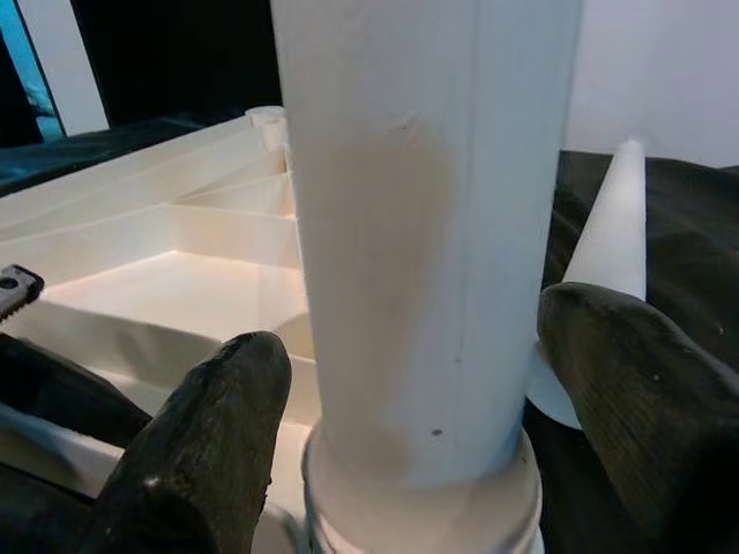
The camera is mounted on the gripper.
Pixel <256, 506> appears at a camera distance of 3.2 in.
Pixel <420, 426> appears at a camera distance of 3.2 in.
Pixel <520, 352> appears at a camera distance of 3.1 in.
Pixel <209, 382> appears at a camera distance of 2.9 in.
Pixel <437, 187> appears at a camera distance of 2.4 in.
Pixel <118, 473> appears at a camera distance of 2.4 in.
